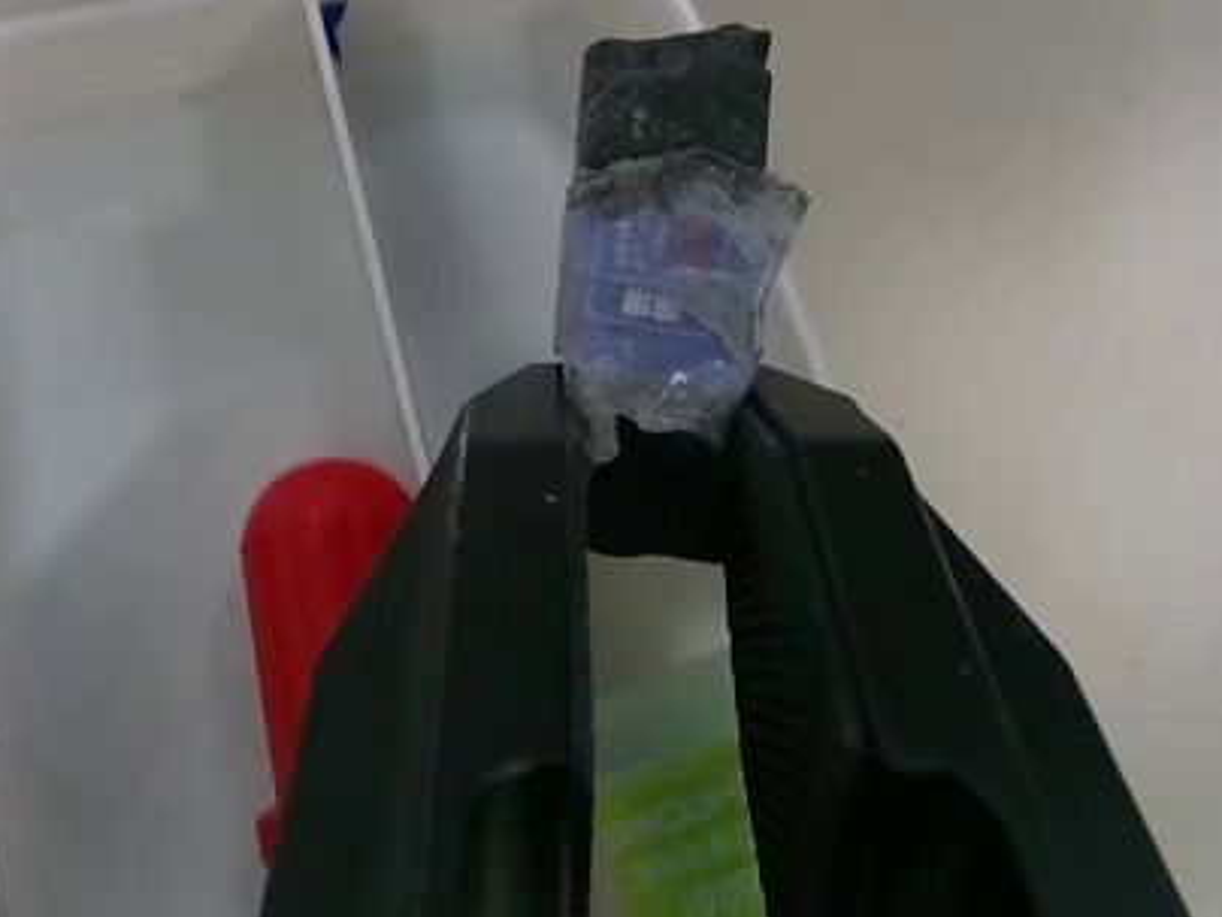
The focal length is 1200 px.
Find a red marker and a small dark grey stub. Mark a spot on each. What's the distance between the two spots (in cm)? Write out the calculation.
Red marker: at (313, 570), depth ~ 10.5 cm
Small dark grey stub: at (666, 189), depth ~ 9.2 cm
Difference across the image ~ 4.4 cm
Depth difference = 10.5 - 9.2 = 1.3 cm
Distance = sqrt(difference across the image**2 + depth difference**2) = sqrt(4.4**2 + 1.3**2) = 4.6 cm
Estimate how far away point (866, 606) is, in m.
0.066
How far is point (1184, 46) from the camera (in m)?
0.134
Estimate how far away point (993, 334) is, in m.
0.123
